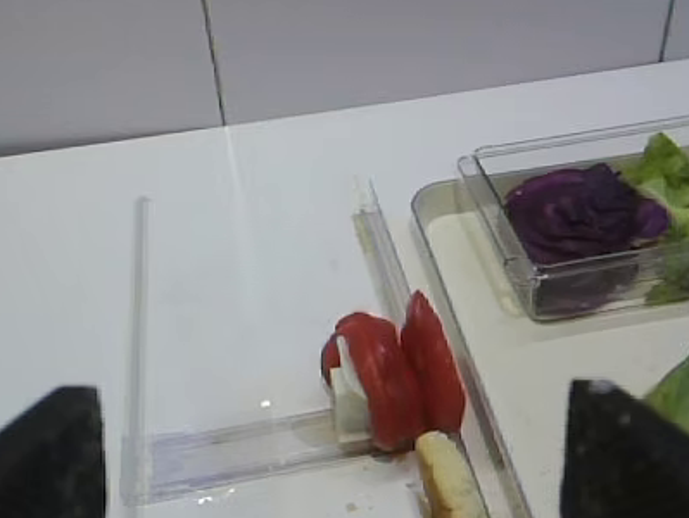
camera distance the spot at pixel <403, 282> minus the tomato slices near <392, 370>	13 centimeters.
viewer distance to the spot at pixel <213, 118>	74 centimeters.
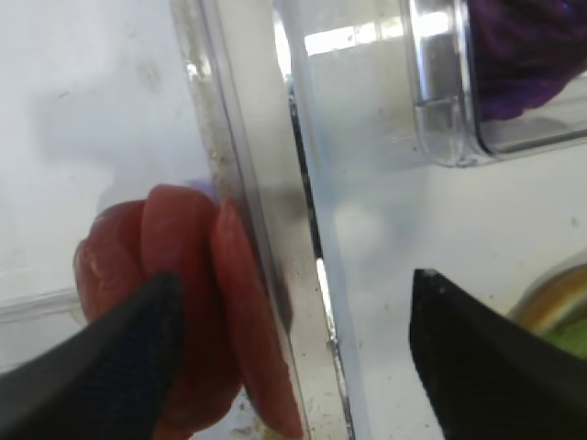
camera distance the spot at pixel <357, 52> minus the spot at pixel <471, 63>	5 centimeters.
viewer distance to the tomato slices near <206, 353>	14 centimeters.
